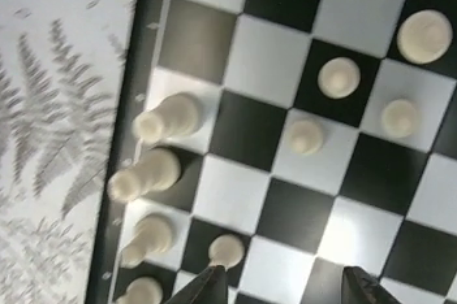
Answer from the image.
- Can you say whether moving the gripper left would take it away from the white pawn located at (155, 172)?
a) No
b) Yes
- a) No
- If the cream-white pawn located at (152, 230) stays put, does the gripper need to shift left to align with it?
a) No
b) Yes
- b) Yes
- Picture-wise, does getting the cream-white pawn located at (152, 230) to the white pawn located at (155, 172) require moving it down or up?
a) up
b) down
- a) up
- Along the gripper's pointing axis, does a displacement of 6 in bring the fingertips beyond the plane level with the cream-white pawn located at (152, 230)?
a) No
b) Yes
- b) Yes
